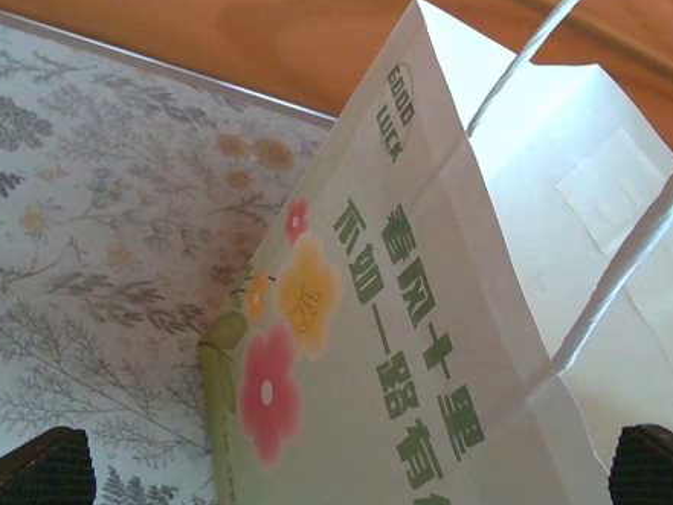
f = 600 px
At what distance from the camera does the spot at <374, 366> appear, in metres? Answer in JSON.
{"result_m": 0.217}
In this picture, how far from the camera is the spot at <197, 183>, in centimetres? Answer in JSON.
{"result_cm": 47.6}
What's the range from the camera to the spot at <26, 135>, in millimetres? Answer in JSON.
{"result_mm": 426}
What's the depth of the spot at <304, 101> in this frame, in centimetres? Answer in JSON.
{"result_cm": 63.3}
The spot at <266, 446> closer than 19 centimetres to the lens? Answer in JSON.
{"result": false}
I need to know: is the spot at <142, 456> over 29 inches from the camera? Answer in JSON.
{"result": false}
